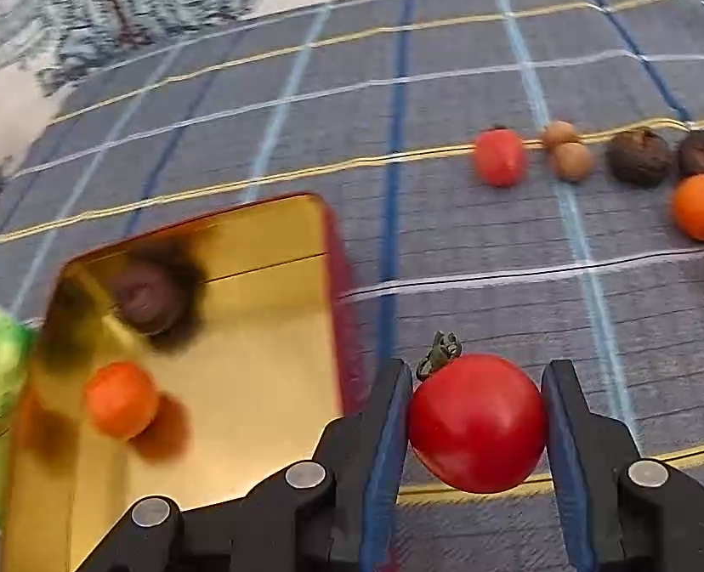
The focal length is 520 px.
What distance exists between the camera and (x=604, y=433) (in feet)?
0.268

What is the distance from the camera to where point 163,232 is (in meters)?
0.277

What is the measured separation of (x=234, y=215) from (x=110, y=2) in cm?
62.4

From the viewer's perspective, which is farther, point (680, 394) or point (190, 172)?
point (190, 172)

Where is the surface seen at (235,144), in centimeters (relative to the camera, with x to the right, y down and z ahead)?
(-9.7, -11.0, 40.4)

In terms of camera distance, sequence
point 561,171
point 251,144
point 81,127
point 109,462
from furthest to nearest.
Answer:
point 81,127 → point 251,144 → point 561,171 → point 109,462

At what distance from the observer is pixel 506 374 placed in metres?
0.102

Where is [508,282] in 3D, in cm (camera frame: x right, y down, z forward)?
(7.8, -0.1, 25.3)

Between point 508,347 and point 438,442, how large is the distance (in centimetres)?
14.2

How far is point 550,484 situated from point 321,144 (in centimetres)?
27.9

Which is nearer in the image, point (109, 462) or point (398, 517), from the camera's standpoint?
point (398, 517)

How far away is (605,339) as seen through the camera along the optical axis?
218 mm

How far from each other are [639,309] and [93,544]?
0.299m

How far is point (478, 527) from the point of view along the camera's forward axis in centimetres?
18.6

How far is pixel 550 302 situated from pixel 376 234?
0.108 m

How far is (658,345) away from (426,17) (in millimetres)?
415

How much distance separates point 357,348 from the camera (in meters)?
0.246

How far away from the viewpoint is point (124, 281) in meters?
0.284

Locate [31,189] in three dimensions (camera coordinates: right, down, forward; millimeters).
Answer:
(-353, -91, 481)

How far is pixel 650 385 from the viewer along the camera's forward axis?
198 millimetres

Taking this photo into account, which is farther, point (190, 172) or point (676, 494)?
point (190, 172)

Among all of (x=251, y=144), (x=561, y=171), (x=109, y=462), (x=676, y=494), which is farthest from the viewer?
(x=251, y=144)

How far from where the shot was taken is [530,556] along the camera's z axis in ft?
0.567
